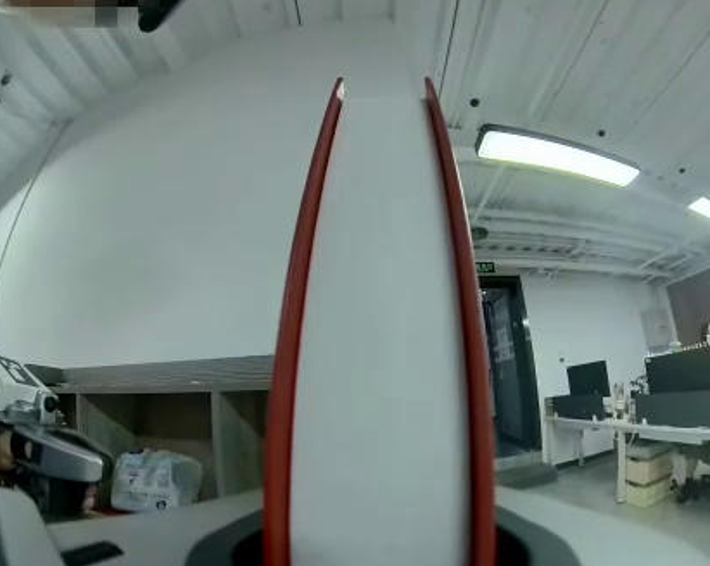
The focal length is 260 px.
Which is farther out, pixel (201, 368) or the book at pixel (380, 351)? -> pixel (201, 368)
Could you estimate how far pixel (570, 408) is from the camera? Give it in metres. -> approximately 2.010 m
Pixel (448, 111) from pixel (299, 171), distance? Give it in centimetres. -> approximately 143.5 cm
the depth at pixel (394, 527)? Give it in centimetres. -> approximately 4.1 cm
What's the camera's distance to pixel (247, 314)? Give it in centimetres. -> approximately 46.3 cm
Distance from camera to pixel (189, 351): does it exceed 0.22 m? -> yes
